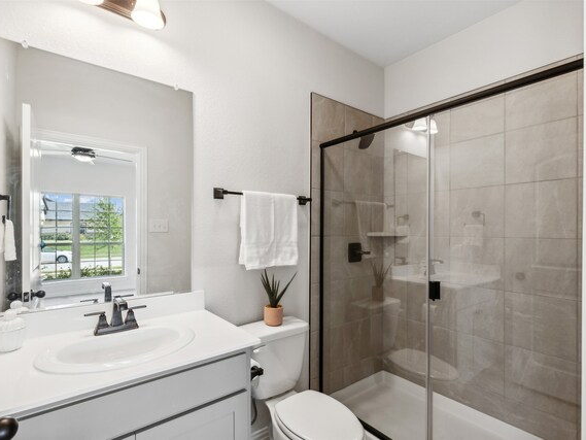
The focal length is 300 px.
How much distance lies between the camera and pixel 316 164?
79.9 inches

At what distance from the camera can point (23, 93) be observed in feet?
3.63

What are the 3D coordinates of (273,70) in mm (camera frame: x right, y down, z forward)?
(-120, -899, 1814)

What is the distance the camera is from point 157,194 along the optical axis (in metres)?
1.41

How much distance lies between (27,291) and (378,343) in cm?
180

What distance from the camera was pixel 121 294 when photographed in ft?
4.28

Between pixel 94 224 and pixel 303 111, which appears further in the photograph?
pixel 303 111

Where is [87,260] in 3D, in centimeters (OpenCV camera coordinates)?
(-86, 17, 124)

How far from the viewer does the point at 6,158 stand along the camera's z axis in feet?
3.49

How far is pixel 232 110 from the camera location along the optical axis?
1634 mm

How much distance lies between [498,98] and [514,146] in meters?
0.23

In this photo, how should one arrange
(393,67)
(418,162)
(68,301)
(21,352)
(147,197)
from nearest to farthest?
(21,352)
(68,301)
(147,197)
(418,162)
(393,67)

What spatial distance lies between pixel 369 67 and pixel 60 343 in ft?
8.46

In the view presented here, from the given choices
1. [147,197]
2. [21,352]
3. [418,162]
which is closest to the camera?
[21,352]

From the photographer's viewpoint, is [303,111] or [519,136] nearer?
[519,136]

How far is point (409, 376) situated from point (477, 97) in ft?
4.93

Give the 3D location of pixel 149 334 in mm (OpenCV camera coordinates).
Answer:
(-588, 468, 1222)

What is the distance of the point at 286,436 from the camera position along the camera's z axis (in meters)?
1.31

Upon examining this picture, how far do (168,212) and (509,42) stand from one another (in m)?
2.20

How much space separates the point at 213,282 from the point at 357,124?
5.16 ft

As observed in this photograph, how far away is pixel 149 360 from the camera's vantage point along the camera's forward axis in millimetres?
940

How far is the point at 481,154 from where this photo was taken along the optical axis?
1.50 metres
